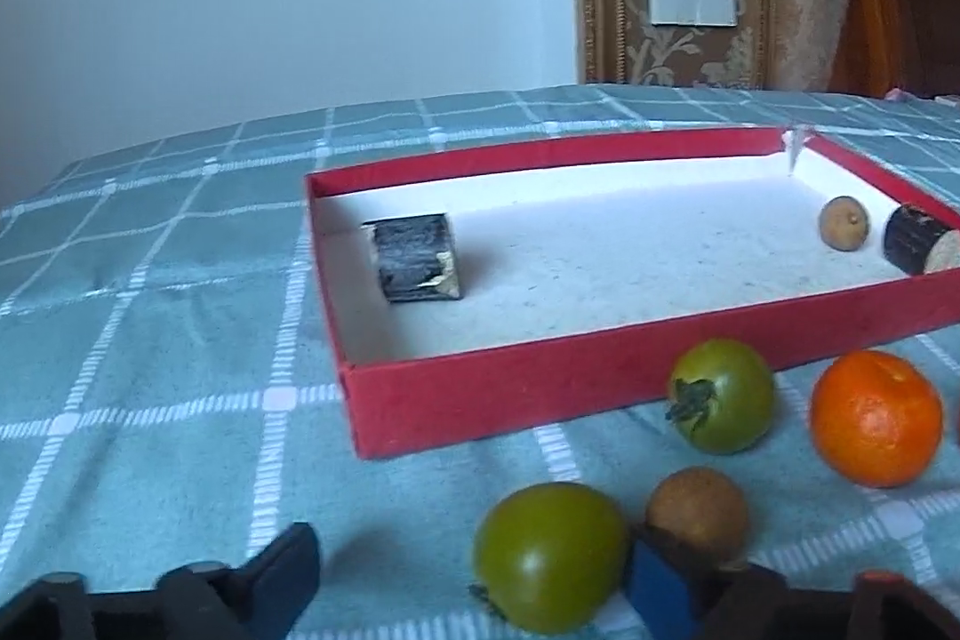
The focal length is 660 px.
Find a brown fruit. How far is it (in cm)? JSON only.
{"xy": [696, 507], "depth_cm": 15.0}
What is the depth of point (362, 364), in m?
0.239
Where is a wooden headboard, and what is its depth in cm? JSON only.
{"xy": [933, 20], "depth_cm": 103.1}
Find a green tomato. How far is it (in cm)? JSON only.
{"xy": [553, 547], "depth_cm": 13.6}
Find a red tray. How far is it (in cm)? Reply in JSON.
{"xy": [603, 253], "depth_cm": 30.7}
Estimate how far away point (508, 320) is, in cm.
26.0
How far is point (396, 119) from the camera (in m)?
0.567
